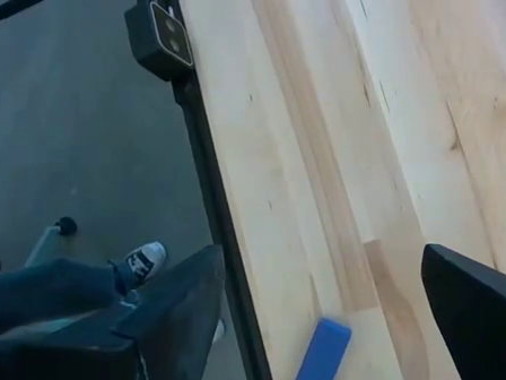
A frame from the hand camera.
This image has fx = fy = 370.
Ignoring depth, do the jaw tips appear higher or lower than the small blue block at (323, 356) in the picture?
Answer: In the picture, the jaw tips appear higher than the small blue block at (323, 356).
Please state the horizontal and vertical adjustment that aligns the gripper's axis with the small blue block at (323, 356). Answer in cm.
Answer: You'd move 0.9cm right and 14.6cm down.
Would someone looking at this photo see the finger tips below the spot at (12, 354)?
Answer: No.
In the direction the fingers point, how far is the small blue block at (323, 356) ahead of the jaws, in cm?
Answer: Looks like 11.7cm.
